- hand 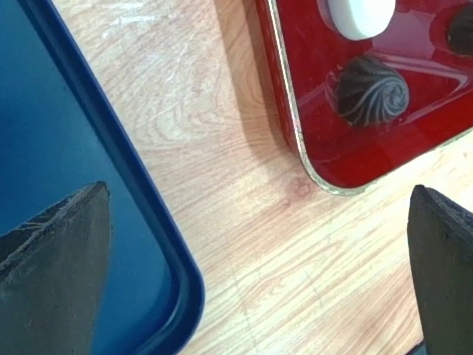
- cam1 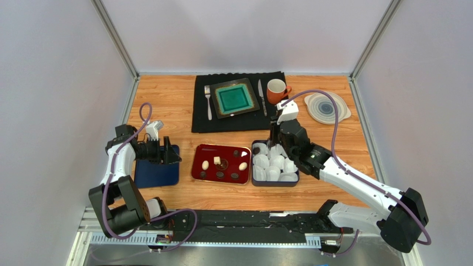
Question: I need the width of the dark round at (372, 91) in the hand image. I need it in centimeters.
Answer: Maybe 2.8 centimeters.

